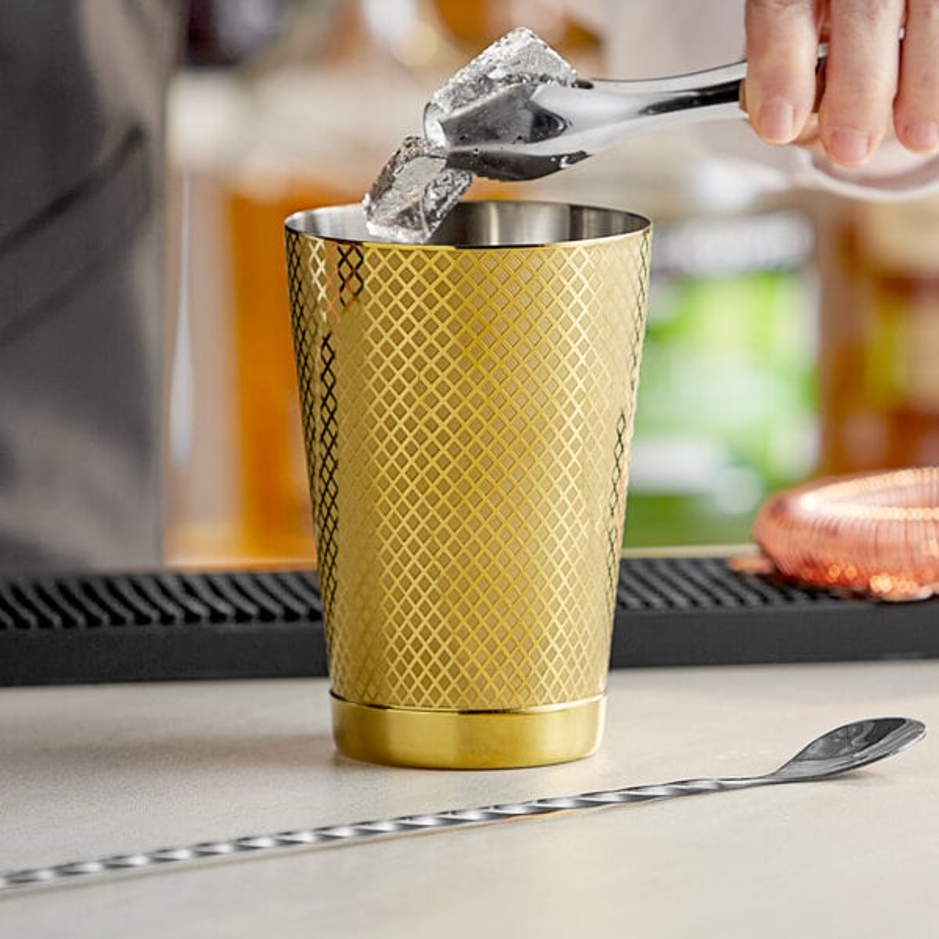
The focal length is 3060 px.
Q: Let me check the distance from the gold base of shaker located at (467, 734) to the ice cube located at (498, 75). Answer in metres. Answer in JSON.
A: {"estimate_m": 0.159}
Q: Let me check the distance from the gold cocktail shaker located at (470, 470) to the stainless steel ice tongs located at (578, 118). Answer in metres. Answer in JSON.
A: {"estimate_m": 0.095}
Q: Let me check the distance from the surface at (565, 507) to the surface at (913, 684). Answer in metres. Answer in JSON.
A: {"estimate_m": 0.138}
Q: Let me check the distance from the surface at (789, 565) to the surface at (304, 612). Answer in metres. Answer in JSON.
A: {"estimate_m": 0.141}
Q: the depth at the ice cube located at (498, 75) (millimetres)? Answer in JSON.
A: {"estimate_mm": 739}
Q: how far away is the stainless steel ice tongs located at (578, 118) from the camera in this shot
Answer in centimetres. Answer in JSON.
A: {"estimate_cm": 74.9}
